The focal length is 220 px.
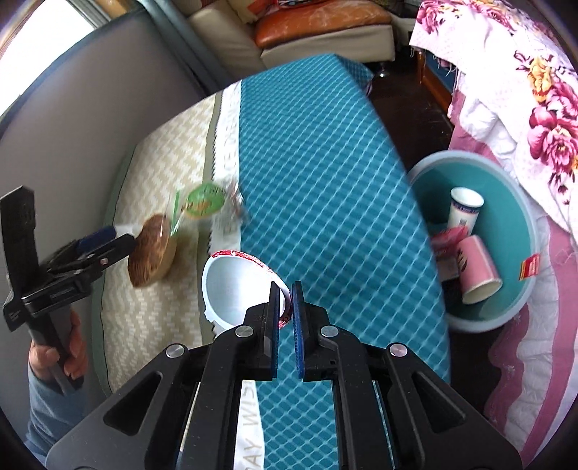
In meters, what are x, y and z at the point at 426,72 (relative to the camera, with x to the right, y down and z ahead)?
(0.508, -0.578, 0.517)

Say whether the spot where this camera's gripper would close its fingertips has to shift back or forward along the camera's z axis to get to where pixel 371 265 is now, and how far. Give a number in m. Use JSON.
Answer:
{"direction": "forward", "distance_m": 0.051}

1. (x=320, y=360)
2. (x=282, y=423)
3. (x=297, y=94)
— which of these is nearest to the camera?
(x=320, y=360)

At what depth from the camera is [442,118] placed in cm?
69.7

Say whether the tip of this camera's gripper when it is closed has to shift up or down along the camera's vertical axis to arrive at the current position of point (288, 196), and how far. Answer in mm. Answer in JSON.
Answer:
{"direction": "up", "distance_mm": 76}

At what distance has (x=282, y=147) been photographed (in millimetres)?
263

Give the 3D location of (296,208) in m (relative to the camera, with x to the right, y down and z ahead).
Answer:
(0.012, -0.026, 0.226)

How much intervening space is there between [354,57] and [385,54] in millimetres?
164

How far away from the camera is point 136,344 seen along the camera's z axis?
0.803 feet

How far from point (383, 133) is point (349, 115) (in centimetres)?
5.3

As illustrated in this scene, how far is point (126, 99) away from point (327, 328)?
34.53 inches

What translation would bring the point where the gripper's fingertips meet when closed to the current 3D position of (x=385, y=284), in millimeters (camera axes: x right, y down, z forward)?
(83, 6, 41)

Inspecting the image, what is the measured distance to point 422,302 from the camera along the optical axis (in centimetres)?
15.3

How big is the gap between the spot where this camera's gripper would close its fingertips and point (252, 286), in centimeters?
2.9

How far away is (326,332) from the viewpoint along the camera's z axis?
0.075 m

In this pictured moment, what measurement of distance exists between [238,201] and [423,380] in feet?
0.791

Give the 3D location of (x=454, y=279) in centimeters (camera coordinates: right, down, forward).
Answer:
(28.0, 7.6, 28.3)

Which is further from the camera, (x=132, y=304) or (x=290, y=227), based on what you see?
(x=132, y=304)

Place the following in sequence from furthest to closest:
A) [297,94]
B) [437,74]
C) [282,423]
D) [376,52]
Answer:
1. [376,52]
2. [437,74]
3. [297,94]
4. [282,423]

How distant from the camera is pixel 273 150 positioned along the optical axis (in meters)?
0.267

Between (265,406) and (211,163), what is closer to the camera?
(265,406)

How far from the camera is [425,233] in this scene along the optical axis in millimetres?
171

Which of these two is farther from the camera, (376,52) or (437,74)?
(376,52)

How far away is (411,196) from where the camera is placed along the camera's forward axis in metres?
0.185

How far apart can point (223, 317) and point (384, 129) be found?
0.253 metres

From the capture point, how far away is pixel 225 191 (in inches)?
10.63
